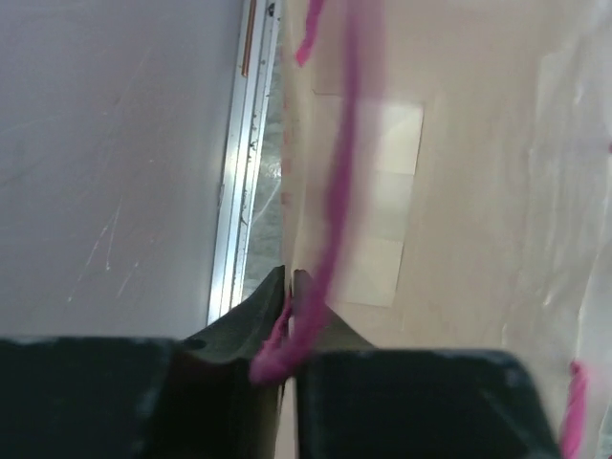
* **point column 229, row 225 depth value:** 0.410 meters
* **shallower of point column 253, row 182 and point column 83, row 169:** point column 83, row 169
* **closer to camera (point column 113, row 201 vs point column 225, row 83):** point column 113, row 201
